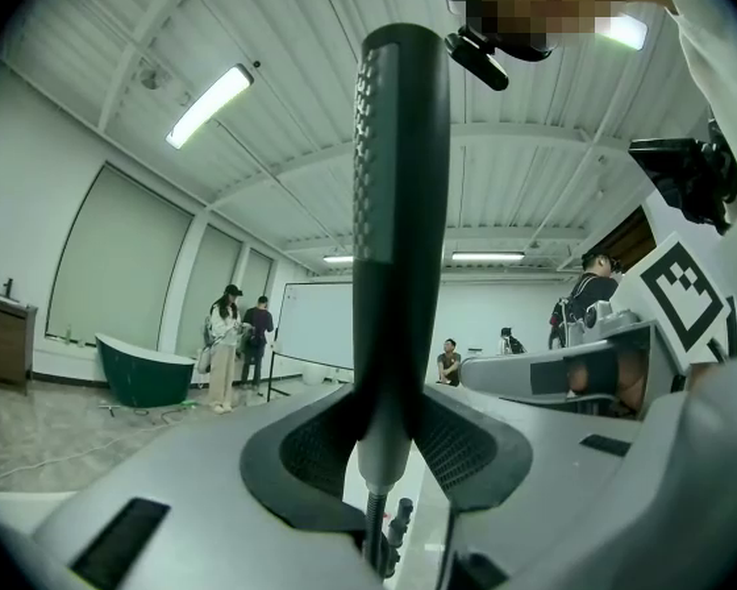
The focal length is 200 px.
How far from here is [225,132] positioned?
1.518 meters

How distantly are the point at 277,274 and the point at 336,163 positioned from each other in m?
3.415

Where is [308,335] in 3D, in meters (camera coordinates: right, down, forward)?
(-0.795, 0.532, 2.572)

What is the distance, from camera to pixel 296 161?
2.121 m

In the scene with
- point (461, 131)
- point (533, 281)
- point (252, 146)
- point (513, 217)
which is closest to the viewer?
point (461, 131)

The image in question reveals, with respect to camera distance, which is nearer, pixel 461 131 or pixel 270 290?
pixel 461 131

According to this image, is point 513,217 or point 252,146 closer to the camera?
point 252,146

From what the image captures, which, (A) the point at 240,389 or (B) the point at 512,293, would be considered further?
(B) the point at 512,293

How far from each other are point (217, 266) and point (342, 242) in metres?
2.531

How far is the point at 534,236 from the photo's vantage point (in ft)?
9.160

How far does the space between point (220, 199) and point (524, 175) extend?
4.521 metres

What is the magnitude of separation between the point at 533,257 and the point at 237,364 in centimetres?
703.0

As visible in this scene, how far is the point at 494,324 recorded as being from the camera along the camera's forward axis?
14.492ft

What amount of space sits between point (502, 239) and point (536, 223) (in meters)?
0.741

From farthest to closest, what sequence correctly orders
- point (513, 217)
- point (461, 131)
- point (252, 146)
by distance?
point (513, 217) → point (252, 146) → point (461, 131)

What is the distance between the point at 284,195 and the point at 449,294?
4.275 metres

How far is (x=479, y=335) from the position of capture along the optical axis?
4.476 metres

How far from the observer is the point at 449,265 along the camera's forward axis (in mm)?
4889

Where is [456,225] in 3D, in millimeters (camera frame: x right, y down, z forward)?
(1609, -1286, 3344)

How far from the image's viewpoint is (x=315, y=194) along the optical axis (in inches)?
112.03

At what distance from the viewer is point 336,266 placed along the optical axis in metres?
5.536

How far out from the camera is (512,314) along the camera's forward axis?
14.160 feet

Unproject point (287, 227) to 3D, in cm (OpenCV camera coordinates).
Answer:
(-167.1, -137.8, 383.3)
